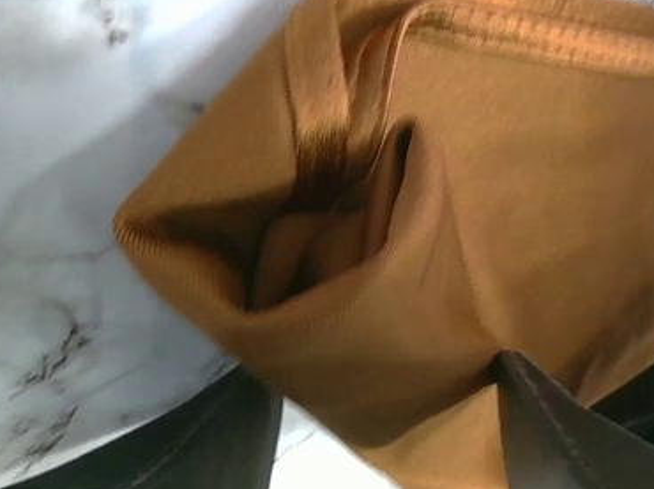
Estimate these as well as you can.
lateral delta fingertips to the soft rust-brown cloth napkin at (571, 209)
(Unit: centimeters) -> Right 4.5 cm
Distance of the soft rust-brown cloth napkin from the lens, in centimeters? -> Around 17.1 cm
